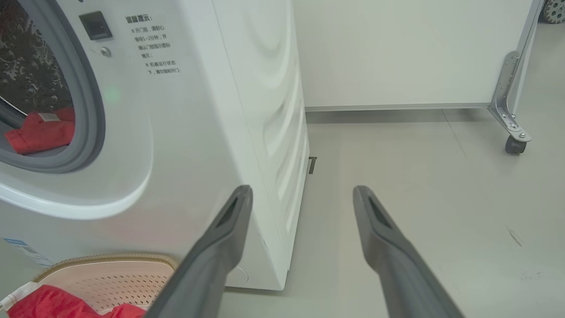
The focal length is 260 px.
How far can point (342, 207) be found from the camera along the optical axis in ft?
1.897

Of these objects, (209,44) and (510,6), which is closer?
(209,44)

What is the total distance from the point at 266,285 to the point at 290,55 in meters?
0.427

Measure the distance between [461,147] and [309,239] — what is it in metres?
0.507

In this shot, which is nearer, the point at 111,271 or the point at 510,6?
the point at 111,271

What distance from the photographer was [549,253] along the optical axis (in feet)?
1.345

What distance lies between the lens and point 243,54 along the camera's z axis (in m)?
0.285

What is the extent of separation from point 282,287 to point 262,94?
303mm

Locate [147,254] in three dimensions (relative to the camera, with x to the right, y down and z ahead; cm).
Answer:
(-20.4, 14.2, 37.4)

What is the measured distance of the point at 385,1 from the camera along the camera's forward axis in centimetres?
65.3

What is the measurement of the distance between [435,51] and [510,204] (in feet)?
1.385

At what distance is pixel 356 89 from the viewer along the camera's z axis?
2.551 ft

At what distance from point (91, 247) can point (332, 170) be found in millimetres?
543

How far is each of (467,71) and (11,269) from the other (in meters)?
1.239

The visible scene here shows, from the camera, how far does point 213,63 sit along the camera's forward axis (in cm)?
22.0

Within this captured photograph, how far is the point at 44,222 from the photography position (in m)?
0.378

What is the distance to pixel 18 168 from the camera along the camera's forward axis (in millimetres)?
338

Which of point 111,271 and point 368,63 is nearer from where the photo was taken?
point 111,271

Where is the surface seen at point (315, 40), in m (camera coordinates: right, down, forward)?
(0.085, -0.317, 0.729)

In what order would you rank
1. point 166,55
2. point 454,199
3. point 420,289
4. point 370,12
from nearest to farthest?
point 420,289, point 166,55, point 454,199, point 370,12

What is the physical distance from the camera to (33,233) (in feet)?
1.354

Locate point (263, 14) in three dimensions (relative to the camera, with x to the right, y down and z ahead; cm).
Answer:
(-2.6, -18.5, 35.6)

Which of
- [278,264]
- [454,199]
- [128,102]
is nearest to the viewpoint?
[128,102]
